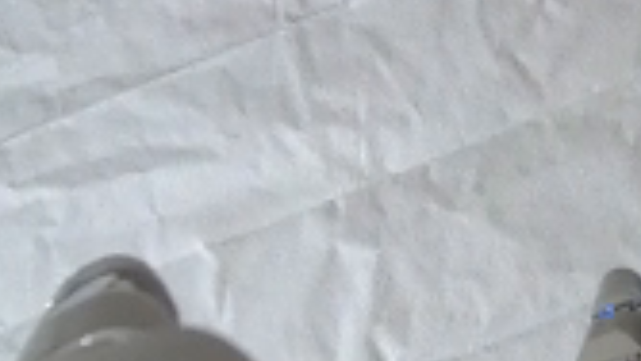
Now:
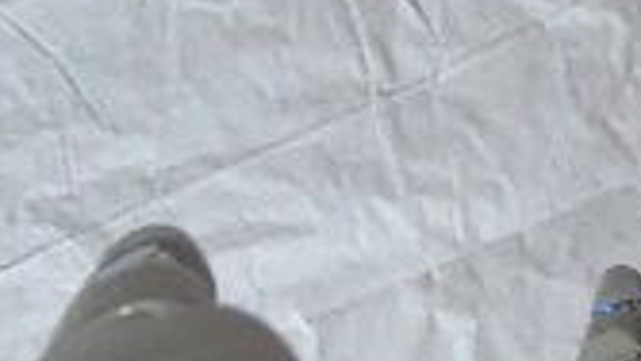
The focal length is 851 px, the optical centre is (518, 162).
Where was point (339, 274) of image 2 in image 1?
[242, 202]
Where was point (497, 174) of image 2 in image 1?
[403, 105]
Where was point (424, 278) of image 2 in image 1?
[327, 208]
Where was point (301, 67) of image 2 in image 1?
out of view
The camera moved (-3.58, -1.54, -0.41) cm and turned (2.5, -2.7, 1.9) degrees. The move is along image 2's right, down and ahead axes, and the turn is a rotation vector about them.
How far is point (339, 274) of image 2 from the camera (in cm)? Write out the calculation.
Match in image 1: (242, 202)
Lens distortion: small, but non-square pixels can throw off triangulation
Depth by eye: about 58.8 cm
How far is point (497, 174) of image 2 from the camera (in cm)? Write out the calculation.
Match in image 1: (403, 105)
Lens distortion: small
With the camera's turn undone = (403, 105) rotated by (-2.5, 2.7, -1.9) degrees = (443, 146)
Shift in x = 443 - 497 = -54 px
Pixels from centre = 443 - 518 = -75 px
Depth = (focal length * move right - pixels from centre * move ahead) / shift = (851 * (-3.58) - (-75) * (-0.41)) / (-54) = (-3046.58 - 30.75) / (-54) = -3077.33 / (-54) = 57.0 cm
